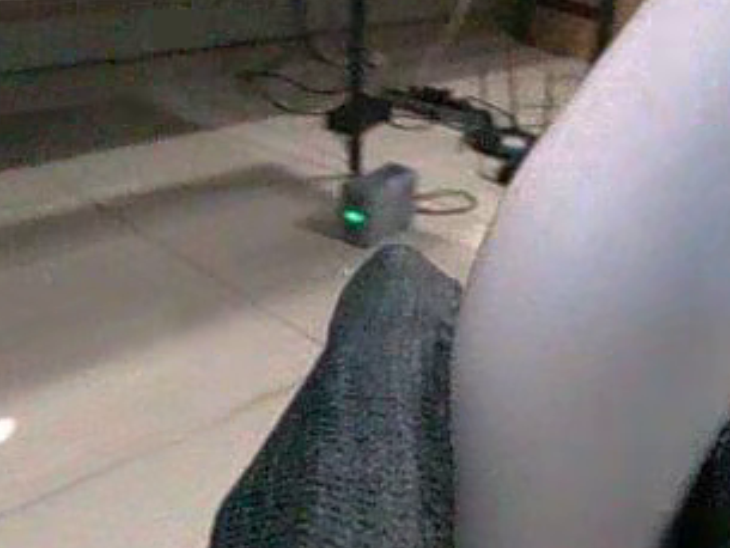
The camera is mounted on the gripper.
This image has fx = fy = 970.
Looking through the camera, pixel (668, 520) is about 2.7 in away.
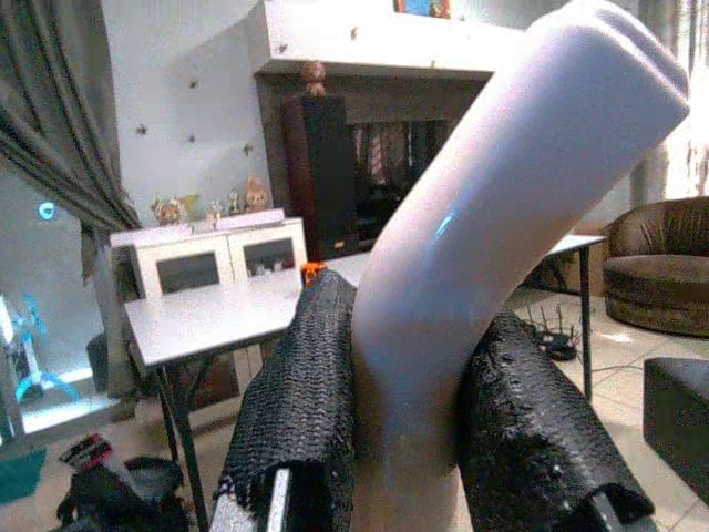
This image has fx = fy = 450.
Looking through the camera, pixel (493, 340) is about 2.9 in away.
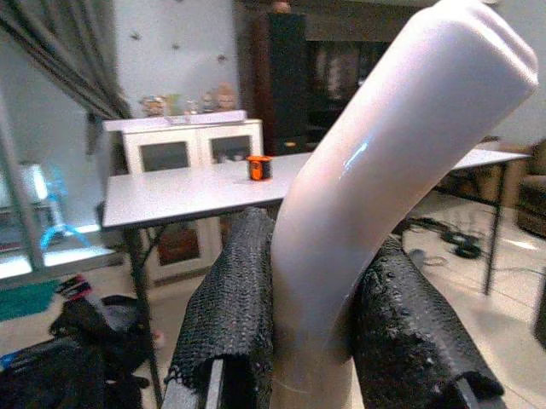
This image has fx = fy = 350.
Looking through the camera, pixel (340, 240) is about 2.6 in away.
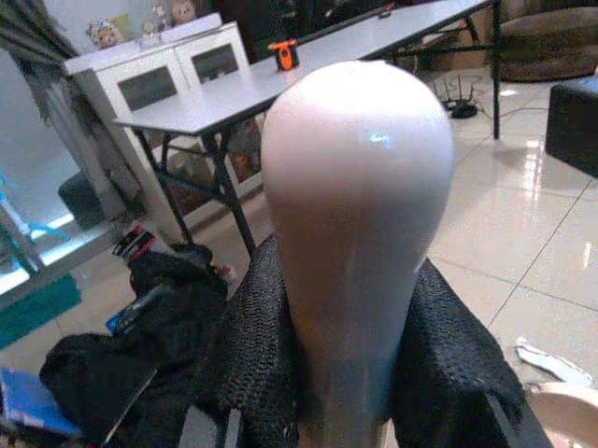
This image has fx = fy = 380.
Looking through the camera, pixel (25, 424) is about 25.8 in away.
